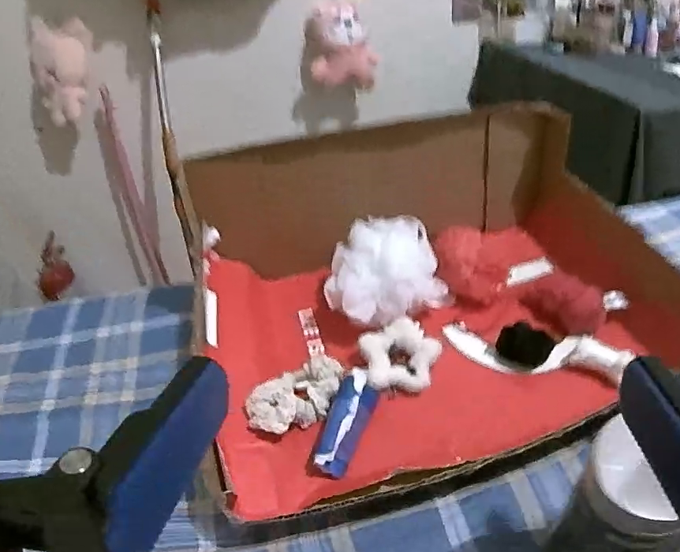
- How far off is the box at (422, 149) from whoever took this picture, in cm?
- 42.7 centimeters
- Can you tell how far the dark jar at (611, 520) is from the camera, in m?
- 0.145 meters
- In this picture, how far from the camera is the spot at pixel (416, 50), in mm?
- 1242 millimeters
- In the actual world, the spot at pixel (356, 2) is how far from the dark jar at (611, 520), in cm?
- 126.5 centimeters
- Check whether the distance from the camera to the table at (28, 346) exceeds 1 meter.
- no
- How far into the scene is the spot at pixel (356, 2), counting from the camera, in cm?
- 111.9 centimeters
